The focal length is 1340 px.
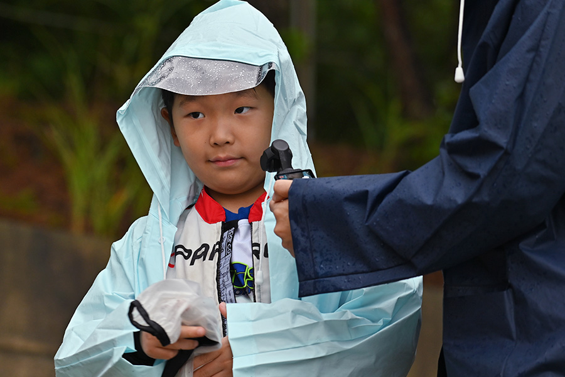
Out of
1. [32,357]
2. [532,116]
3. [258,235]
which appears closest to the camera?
[532,116]

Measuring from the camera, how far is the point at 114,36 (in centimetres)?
1162

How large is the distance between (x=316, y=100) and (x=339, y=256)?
373 inches

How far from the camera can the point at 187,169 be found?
478cm

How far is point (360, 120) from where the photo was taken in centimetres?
1135

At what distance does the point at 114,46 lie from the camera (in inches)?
452

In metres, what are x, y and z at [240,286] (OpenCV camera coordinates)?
(-0.13, 0.30, 4.12)

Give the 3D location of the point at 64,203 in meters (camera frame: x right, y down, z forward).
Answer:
(-1.66, 0.11, 10.17)

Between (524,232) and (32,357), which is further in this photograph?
(32,357)

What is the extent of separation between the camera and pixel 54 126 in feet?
33.8

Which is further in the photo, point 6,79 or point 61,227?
point 6,79

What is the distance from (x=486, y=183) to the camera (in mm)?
2846

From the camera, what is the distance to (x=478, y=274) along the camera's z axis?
320 cm

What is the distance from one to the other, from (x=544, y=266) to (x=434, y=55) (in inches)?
412

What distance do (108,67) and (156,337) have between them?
7816mm

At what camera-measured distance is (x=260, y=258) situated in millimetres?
4109

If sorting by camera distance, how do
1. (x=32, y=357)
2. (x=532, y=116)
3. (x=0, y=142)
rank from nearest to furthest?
(x=532, y=116) < (x=32, y=357) < (x=0, y=142)

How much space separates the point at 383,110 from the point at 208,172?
680 cm

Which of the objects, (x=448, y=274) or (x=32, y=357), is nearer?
(x=448, y=274)

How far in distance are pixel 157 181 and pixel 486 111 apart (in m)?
1.96

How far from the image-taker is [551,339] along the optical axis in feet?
9.46

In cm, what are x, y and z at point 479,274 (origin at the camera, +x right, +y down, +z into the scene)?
(47, 21, 320)

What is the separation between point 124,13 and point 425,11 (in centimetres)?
335
